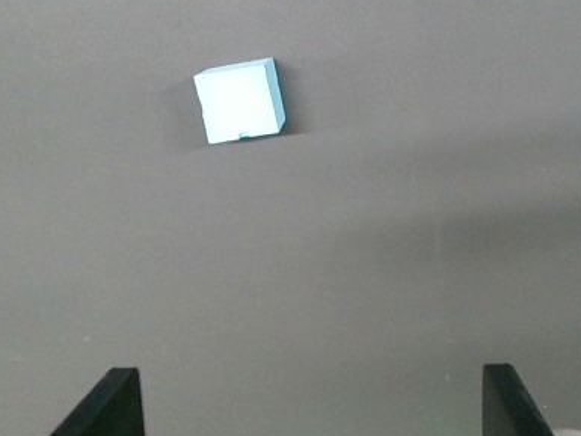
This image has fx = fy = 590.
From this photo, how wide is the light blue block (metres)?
around 0.065 meters
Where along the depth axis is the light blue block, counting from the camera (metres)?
around 0.490 meters
